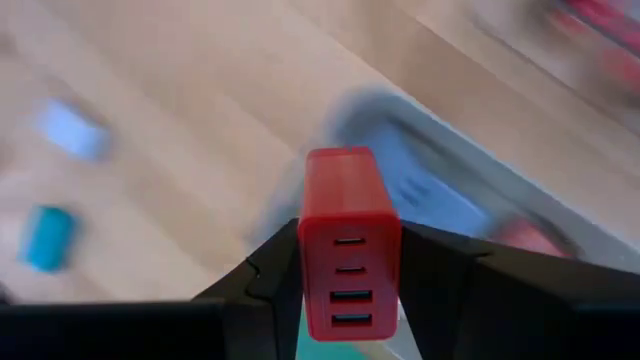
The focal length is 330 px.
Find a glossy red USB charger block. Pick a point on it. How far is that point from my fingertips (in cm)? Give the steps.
Where the fingertips would meet: pixel (350, 234), depth ≈ 10.9 cm
Glossy red USB charger block: pixel (350, 228), depth ≈ 8.6 cm
Forward = object depth − fingertip depth = 8.6 − 10.9 = -2.3 cm
Right of the fingertips ≈ -0.2 cm
Down from the fingertips ≈ -0.5 cm
Total distance = √(forward² + right² + down²) = √((-2.3)² + (-0.2)² + (-0.5)²) = 2.4 cm
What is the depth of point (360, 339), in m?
0.098
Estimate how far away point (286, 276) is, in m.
0.069
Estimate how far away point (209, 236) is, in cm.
30.1
